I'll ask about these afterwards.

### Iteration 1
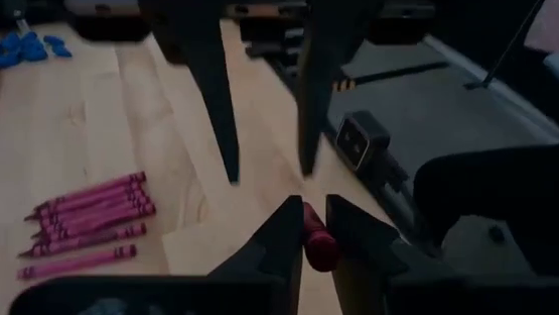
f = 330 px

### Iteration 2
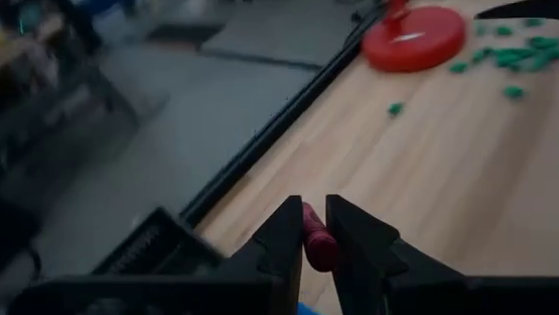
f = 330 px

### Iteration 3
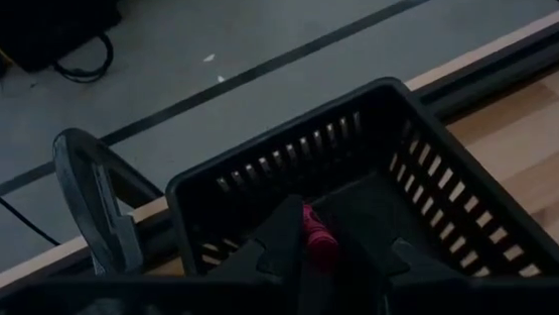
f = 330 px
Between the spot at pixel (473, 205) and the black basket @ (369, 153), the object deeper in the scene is the black basket @ (369, 153).
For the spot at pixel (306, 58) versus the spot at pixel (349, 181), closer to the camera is the spot at pixel (349, 181).
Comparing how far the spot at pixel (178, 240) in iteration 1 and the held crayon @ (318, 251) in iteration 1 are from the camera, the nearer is the held crayon @ (318, 251) in iteration 1.
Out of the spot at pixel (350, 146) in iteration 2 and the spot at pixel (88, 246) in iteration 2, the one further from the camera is the spot at pixel (88, 246) in iteration 2.
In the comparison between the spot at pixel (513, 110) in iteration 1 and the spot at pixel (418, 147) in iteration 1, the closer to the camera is the spot at pixel (418, 147) in iteration 1.
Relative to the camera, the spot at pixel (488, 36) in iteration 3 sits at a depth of 130 centimetres.
